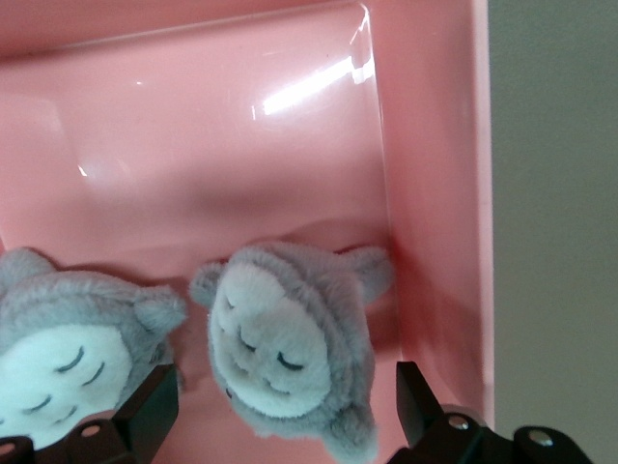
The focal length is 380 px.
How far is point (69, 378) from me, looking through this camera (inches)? 6.1 inches
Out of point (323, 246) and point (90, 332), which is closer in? point (90, 332)
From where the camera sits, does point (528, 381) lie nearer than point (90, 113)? no
